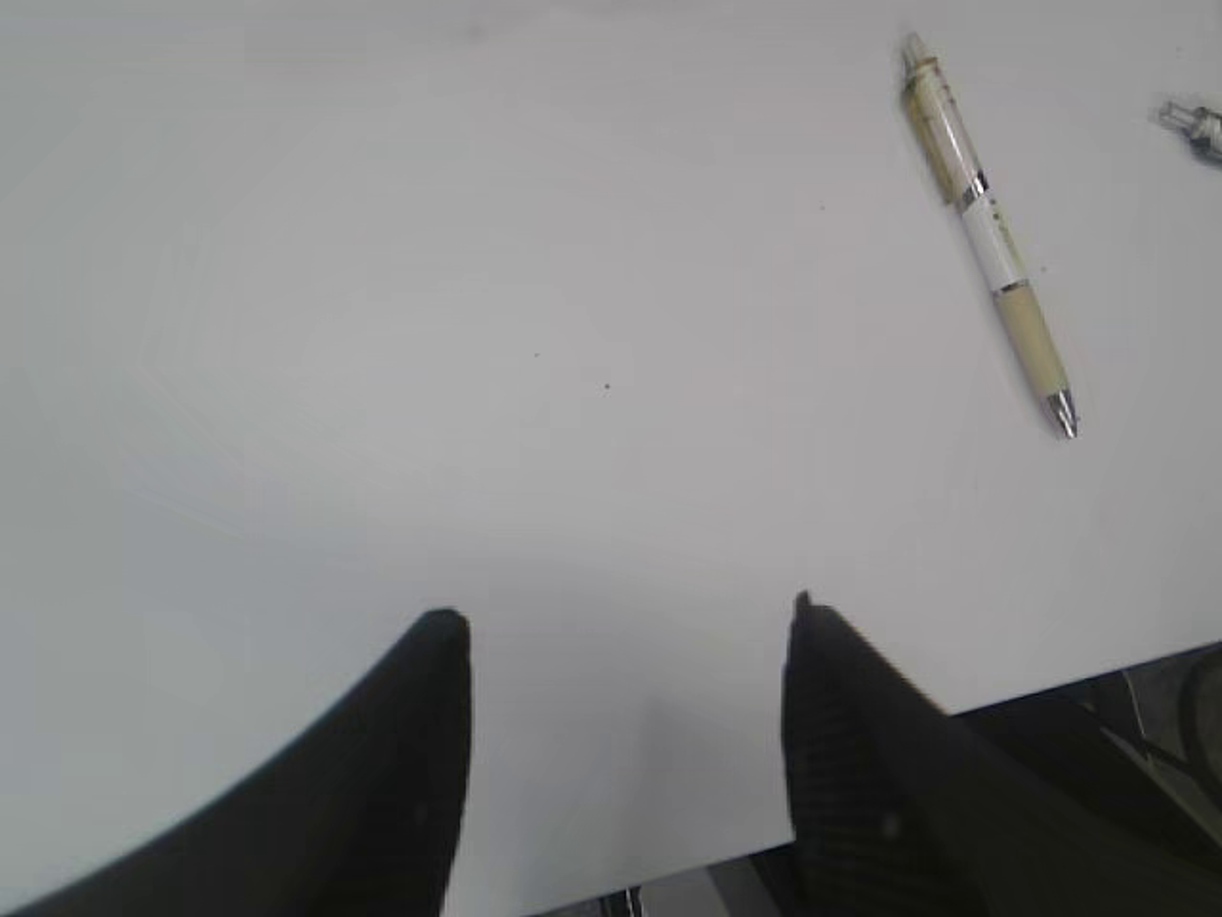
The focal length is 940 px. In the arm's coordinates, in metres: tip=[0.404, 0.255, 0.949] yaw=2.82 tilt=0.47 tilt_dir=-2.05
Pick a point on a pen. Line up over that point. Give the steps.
Pen: pixel (927, 94)
Going straight down, the gripper lands at: (575, 581)
Gap right in the picture ≈ 0.118 m
Gap up in the picture ≈ 0.166 m
Picture right, in the arm's axes = (cos(yaw), sin(yaw)) = (cos(2.82), sin(2.82)) = (-0.949, 0.316)
Picture up, in the arm's axes = (-sin(yaw), cos(yaw)) = (-0.316, -0.949)
Move = gap right × picture right + gap up × picture up = 0.118 × (-0.949, 0.316) + 0.166 × (-0.316, -0.949) = (-0.164, -0.120) m
New position = tip + move = (0.404, 0.255) + (-0.164, -0.120) = (0.240, 0.135) m
Length of the move = √((-0.164)² + (-0.120)²) = 0.203 m
Lined up already (within 0.02 m)? 0.203 ≥ 0.02, so no
